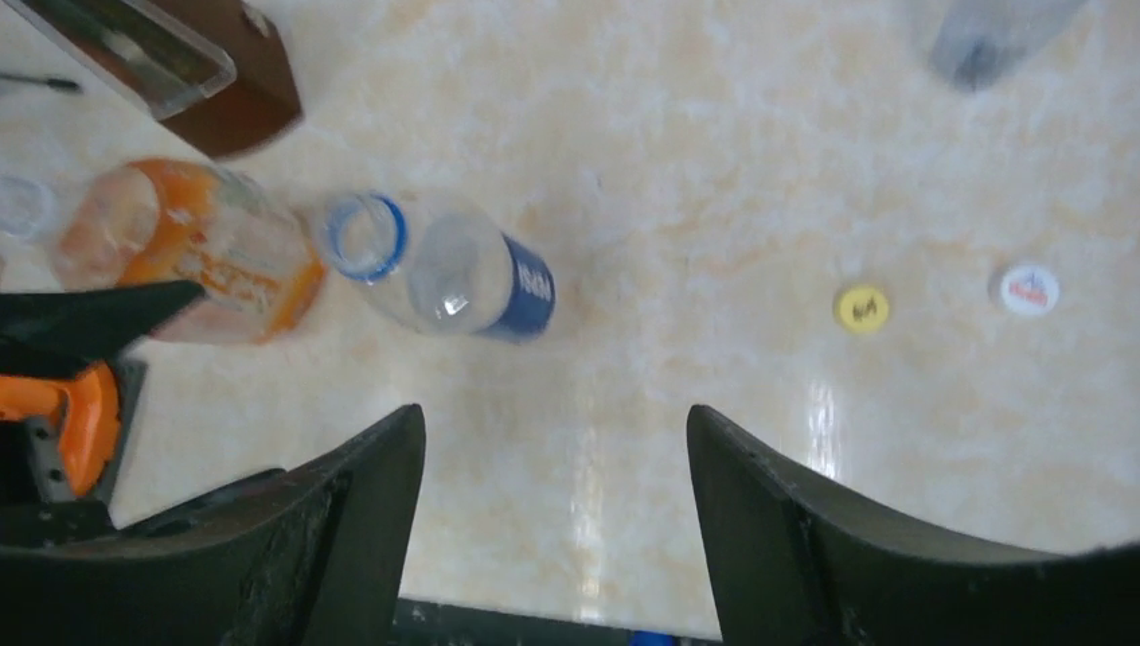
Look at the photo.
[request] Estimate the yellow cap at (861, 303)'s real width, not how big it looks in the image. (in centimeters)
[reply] Just about 3.2 cm.
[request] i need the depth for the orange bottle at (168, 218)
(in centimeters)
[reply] 32.3 cm or so.
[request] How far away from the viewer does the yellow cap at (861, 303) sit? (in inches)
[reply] That's 14.3 in.
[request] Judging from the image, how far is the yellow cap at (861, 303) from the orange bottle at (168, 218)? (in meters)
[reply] approx 0.413 m
